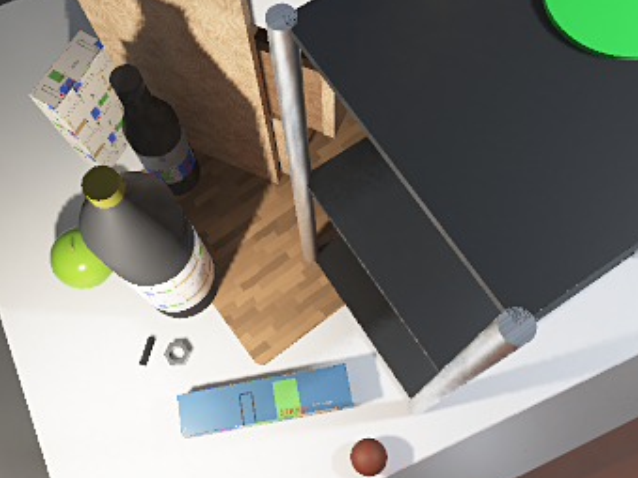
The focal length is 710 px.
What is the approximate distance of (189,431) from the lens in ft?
2.496

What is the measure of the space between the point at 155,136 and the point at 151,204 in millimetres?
165

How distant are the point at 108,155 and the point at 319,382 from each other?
0.380m

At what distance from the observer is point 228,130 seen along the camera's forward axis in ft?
2.597

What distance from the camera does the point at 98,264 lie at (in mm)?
801

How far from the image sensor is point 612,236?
35.8 cm

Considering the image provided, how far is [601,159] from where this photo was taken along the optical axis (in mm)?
371

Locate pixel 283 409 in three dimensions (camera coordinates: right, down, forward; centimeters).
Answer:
(-3.9, 18.3, 76.6)

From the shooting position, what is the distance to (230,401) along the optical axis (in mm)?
769

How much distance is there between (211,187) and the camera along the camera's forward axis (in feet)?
2.903

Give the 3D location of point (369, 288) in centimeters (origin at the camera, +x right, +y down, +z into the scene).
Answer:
(5.9, 5.9, 83.3)

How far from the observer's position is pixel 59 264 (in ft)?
2.608

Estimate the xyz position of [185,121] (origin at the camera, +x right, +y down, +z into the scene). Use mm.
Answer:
(-156, -137, 824)

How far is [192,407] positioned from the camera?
768 millimetres
